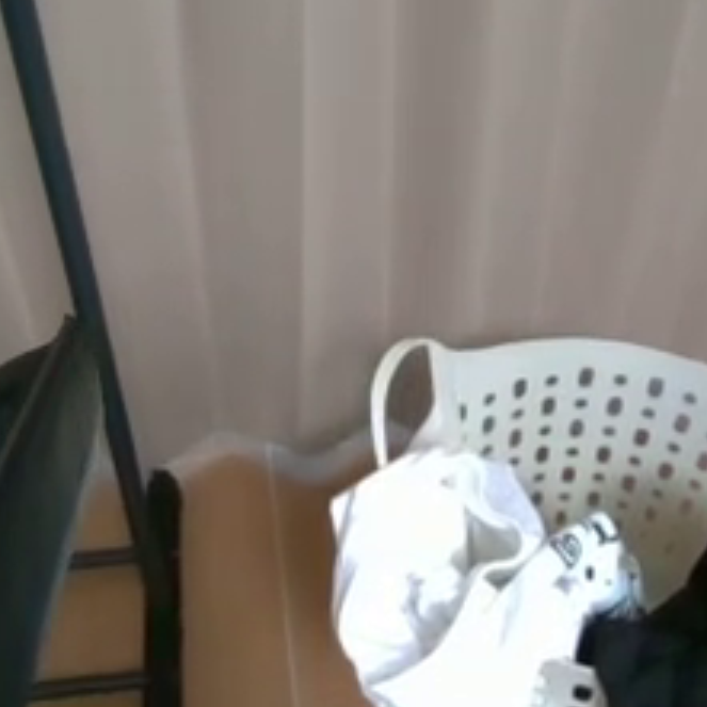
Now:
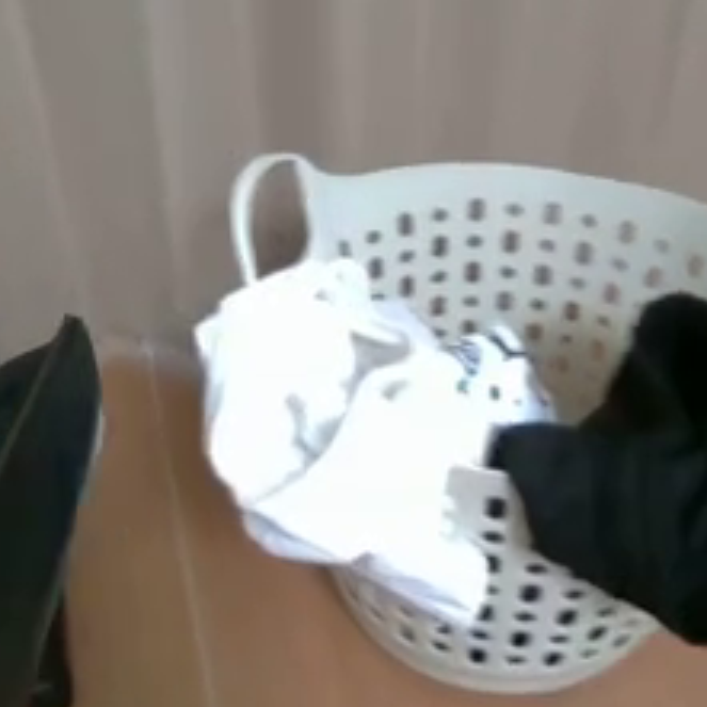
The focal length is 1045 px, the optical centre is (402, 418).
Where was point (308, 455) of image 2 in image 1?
[422, 633]
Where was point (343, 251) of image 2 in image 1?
[462, 413]
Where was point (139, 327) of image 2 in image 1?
[264, 433]
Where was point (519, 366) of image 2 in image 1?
[613, 549]
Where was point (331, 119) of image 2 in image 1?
[457, 271]
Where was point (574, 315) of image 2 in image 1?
[667, 474]
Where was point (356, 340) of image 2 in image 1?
[470, 518]
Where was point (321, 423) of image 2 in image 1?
[435, 603]
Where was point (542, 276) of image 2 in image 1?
[641, 438]
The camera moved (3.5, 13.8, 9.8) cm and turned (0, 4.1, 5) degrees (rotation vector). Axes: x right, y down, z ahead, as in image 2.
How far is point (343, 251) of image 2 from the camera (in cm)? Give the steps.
Same point in image 1: (462, 413)
Lens distortion: small
Corrected for the turn = (462, 413) rotated by (0, -4.1, -5) degrees = (387, 411)
Parallax in y = 411 - 251 = 160 px
Pixels from centre = 411 - 418 = -7 px
Depth = (focal length * move down - pixels from centre * move ahead) / parallax = (1045 * 13.8 - (-7) * 9.8) / 160 = (14421 - (-68.6)) / 160 = 14489.6 / 160 = 90.6 cm
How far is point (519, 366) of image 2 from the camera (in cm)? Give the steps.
Same point in image 1: (613, 549)
Lens distortion: small
Corrected for the turn = (613, 549) rotated by (0, -4.1, -5) degrees = (547, 532)
Parallax in y = 532 - 366 = 166 px
Pixels from centre = 532 - 418 = 114 px
Depth = (focal length * move down - pixels from centre * move ahead) / parallax = (1045 * 13.8 - 114 * 9.8) / 166 = (14421 - 1117.2) / 166 = 13303.8 / 166 = 80.1 cm
